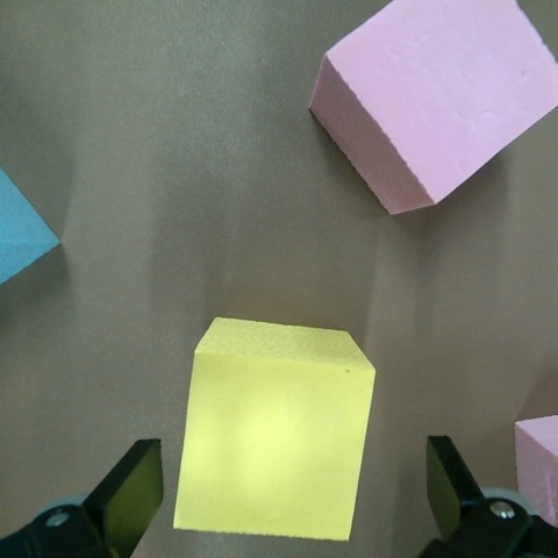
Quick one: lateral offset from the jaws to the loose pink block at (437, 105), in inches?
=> right: 1.9 in
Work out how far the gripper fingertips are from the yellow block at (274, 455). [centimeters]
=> 2.3 cm
